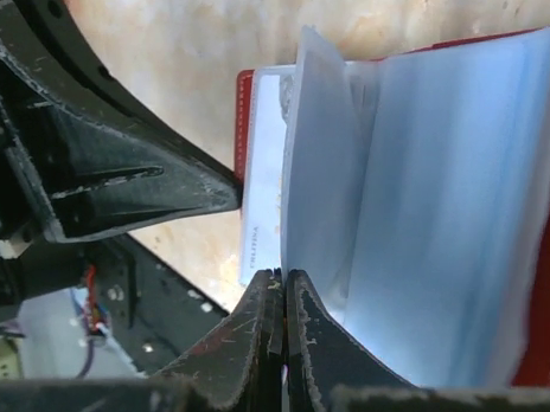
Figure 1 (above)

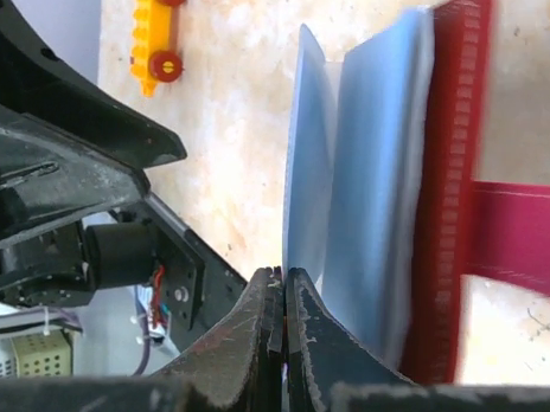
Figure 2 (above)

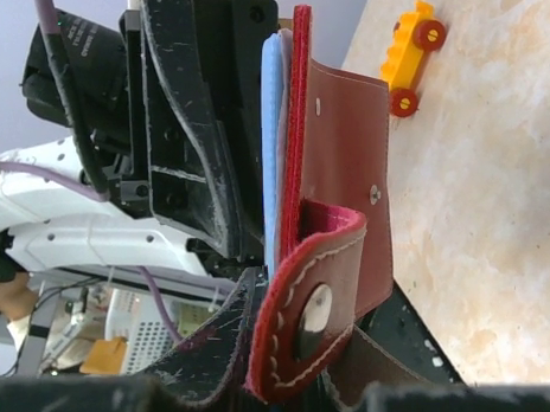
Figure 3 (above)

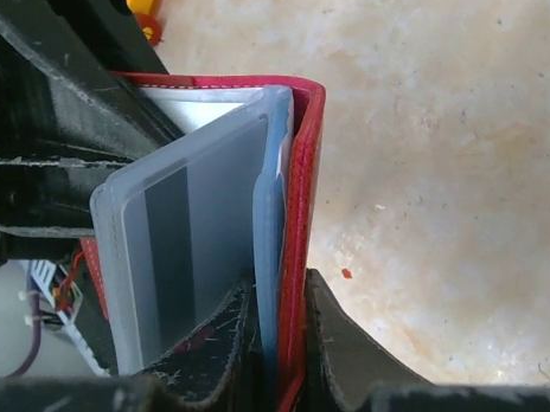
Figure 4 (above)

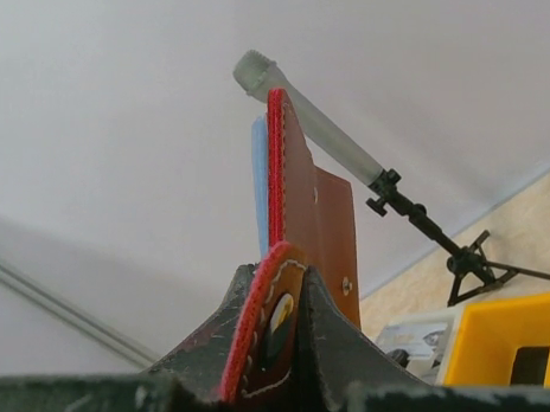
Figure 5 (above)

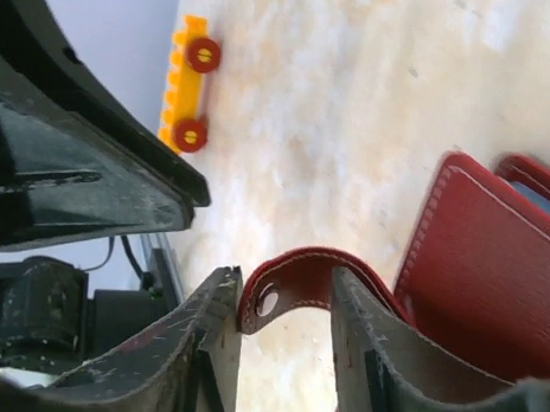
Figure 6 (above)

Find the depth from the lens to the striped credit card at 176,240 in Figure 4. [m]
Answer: 0.112
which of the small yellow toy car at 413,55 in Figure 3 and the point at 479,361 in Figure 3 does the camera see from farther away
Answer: small yellow toy car at 413,55 in Figure 3
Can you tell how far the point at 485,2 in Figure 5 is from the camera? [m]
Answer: 0.617
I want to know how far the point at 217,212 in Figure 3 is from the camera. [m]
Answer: 0.195
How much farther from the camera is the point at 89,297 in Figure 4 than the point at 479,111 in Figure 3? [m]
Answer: 0.064
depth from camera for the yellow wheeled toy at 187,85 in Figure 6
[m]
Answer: 0.412
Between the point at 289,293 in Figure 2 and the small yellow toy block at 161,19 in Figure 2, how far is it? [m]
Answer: 0.388
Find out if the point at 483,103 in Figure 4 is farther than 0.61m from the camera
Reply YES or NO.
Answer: NO
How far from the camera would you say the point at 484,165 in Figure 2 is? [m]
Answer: 0.215
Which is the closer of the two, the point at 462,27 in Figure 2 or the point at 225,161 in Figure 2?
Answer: point at 462,27 in Figure 2
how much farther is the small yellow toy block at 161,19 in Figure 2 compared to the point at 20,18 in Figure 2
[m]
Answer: 0.205
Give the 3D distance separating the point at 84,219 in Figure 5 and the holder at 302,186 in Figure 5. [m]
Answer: 0.860
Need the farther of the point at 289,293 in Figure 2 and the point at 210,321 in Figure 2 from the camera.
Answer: point at 210,321 in Figure 2
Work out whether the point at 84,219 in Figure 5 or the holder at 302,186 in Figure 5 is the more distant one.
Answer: point at 84,219 in Figure 5
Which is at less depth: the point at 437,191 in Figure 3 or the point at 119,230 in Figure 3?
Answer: point at 437,191 in Figure 3
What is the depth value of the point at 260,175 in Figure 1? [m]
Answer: 0.210
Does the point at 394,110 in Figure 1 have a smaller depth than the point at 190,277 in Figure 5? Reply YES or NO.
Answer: YES
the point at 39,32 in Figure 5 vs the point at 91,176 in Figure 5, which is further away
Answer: point at 91,176 in Figure 5
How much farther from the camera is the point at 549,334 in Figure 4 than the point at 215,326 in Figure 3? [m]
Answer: 0.126
